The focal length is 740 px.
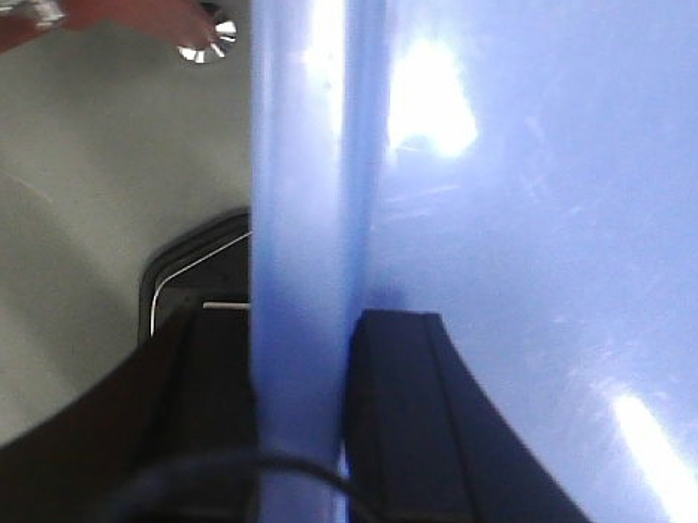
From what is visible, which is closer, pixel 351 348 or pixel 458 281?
pixel 351 348

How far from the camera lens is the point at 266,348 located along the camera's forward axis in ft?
0.344

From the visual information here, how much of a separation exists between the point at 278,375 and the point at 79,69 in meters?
0.983

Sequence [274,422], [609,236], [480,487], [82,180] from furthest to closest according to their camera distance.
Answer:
[82,180] → [609,236] → [274,422] → [480,487]

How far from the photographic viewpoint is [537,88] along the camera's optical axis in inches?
5.41

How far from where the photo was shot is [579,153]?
142 millimetres

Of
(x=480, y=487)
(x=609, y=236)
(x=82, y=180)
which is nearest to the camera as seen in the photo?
(x=480, y=487)

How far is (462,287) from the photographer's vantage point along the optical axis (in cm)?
14.9

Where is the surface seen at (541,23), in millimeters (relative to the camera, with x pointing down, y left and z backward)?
(-43, -35, -133)

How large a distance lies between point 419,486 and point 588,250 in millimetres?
85

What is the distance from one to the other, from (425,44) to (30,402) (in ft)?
3.207

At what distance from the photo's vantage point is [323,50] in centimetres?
10.3

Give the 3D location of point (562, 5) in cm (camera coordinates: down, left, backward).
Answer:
(-4.6, -3.8, -13.3)

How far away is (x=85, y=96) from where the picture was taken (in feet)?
3.161

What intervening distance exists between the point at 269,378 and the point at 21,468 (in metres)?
0.039

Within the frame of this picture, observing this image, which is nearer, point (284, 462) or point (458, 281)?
point (284, 462)

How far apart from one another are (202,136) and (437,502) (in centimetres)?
97.1

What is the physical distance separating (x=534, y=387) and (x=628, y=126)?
5.6cm

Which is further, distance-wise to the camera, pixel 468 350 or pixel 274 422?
pixel 468 350

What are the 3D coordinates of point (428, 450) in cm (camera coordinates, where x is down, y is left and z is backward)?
(2.0, -0.8, -8.3)

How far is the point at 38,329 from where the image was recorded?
92.4 cm

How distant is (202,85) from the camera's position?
1.020 m

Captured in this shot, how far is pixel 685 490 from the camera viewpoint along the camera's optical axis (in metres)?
0.169
